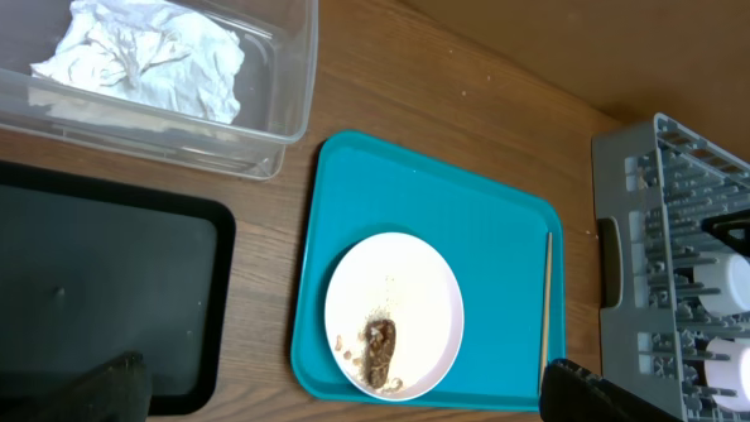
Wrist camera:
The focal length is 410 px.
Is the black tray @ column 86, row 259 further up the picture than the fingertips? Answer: Yes
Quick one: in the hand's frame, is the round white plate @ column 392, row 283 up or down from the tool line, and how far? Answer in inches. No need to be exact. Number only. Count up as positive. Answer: -8
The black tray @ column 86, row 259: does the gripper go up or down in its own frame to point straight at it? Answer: down
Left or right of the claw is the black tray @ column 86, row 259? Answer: left
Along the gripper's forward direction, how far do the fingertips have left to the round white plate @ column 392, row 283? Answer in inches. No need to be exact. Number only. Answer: 13
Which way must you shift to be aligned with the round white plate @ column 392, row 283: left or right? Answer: right
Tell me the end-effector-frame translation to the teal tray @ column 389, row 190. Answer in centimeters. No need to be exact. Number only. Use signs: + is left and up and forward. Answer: -5, -11, 41
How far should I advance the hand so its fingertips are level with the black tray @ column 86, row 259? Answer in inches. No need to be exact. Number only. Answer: 9
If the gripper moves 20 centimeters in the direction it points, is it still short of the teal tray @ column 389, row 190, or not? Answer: Yes
